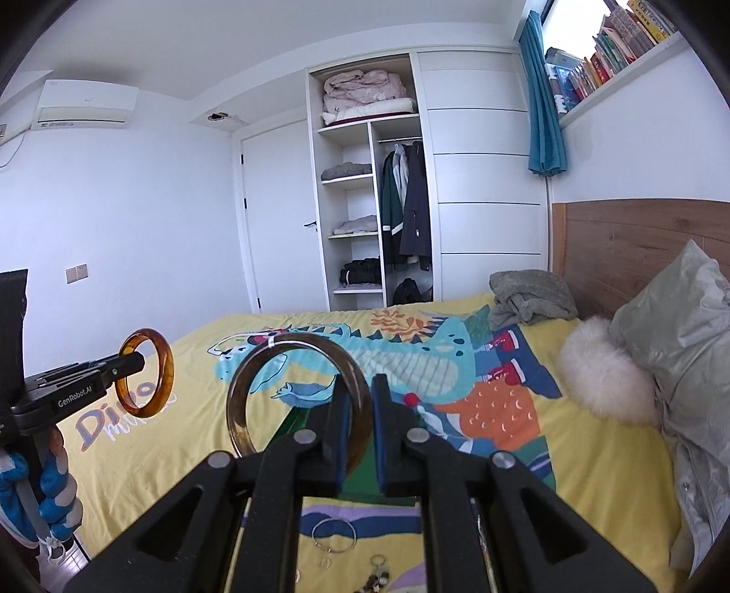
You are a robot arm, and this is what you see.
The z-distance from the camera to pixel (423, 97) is 130.9 cm.
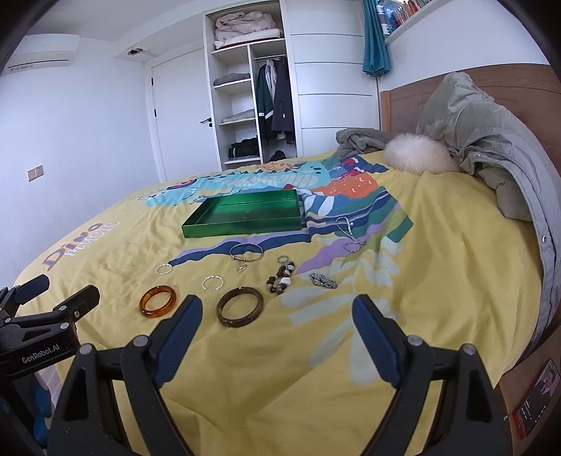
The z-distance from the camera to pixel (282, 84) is 150.2 cm.
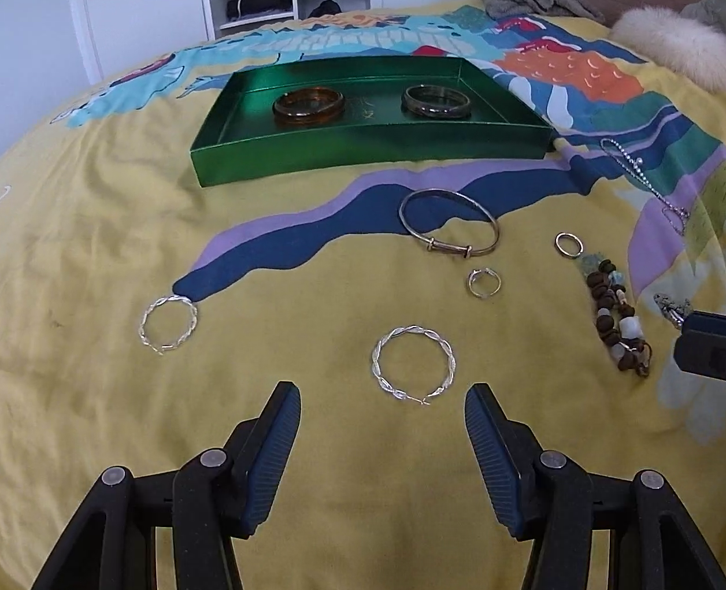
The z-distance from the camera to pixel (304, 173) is 25.9 cm.
